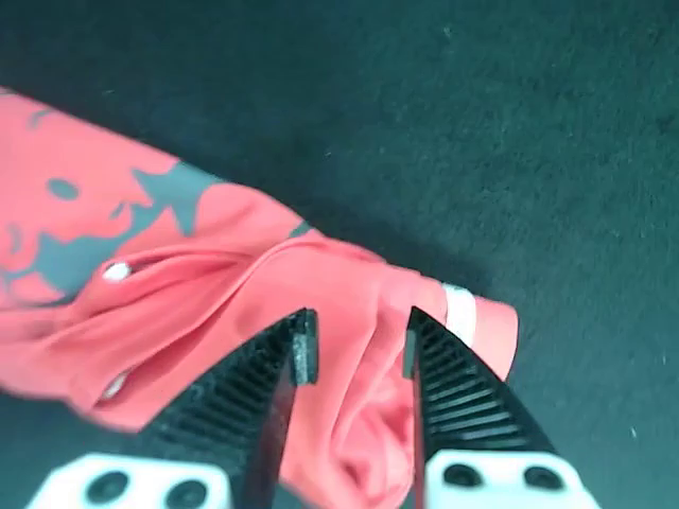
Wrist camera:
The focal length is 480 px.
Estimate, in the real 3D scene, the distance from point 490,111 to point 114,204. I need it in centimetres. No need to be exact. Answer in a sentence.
Taking depth into account, point 490,111 and point 114,204 are 14 cm apart.
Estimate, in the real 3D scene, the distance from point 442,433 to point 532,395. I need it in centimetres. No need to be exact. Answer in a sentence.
Taking depth into account, point 442,433 and point 532,395 are 14 cm apart.
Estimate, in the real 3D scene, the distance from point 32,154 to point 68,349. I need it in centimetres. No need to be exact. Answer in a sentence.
Taking depth into account, point 32,154 and point 68,349 are 7 cm apart.
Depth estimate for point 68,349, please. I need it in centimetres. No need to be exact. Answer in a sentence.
Relative to the camera, point 68,349 sits at a depth of 17 cm.
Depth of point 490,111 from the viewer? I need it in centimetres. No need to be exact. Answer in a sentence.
The z-distance from the camera to point 490,111 is 17 cm.
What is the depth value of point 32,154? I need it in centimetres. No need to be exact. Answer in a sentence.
In this image, the depth of point 32,154 is roughly 17 cm.
